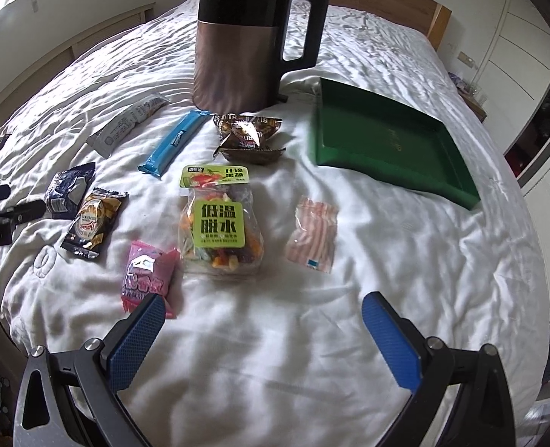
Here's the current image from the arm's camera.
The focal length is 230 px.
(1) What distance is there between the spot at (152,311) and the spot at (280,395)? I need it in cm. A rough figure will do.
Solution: 13 centimeters
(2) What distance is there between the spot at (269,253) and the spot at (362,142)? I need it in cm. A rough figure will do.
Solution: 24 centimeters
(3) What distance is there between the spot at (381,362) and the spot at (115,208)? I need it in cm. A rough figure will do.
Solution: 32 centimeters
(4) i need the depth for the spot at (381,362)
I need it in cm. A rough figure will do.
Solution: 17 centimeters
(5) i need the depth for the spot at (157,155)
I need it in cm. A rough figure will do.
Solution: 26 centimeters
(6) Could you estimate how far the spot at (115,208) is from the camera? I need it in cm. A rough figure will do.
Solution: 22 centimeters
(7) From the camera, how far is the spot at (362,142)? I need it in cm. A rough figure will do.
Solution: 33 centimeters
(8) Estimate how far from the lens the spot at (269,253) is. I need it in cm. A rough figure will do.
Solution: 22 centimeters
